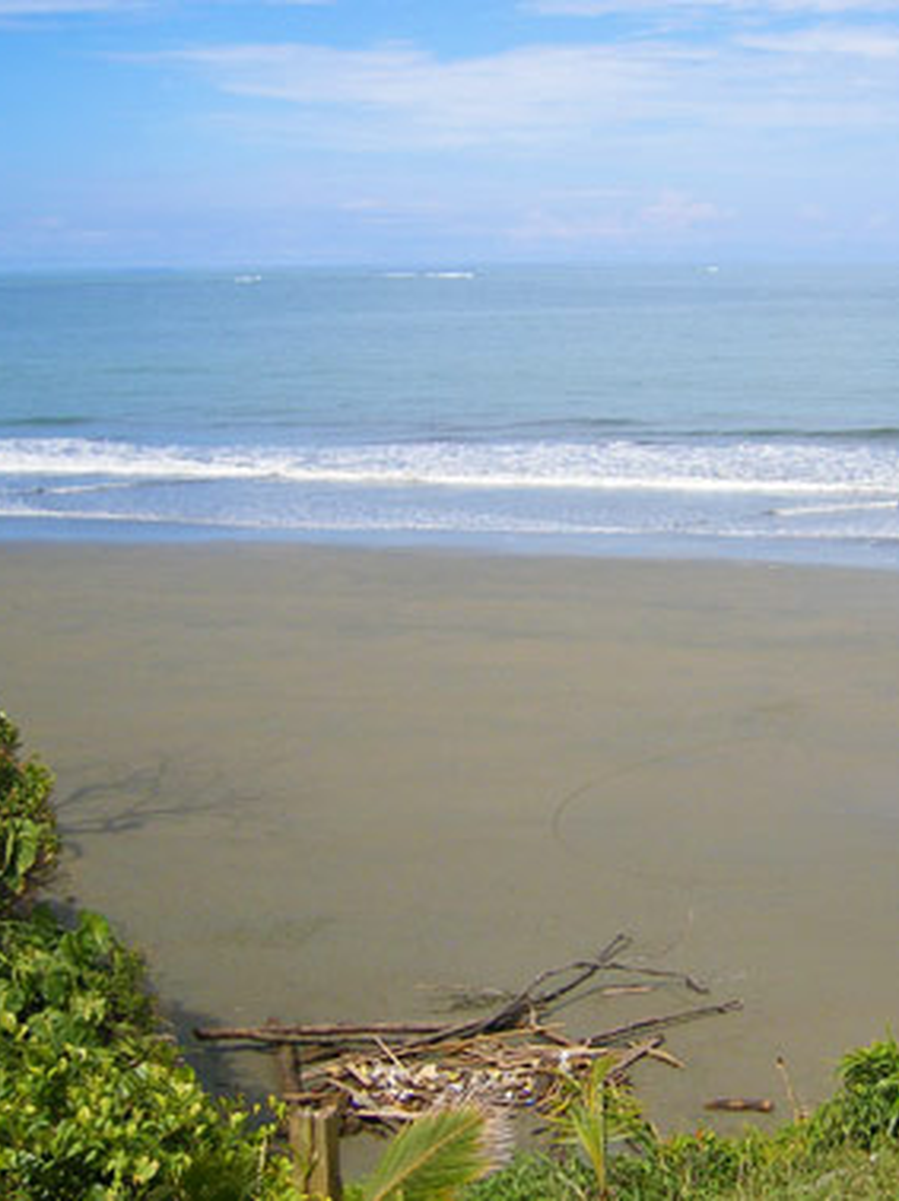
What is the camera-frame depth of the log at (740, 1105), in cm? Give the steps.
Opposite edges: (704, 1105), (775, 1106)
Actual size across the view: about 30.4 cm
Size in the image = sqrt((775 - 704)^2 + (1106 - 1105)^2) = 71 px
Focal length: about 1510 px
Distance = focal length * actual size / size in the image = 1510 * 30.4 / 71 = 646.5 cm
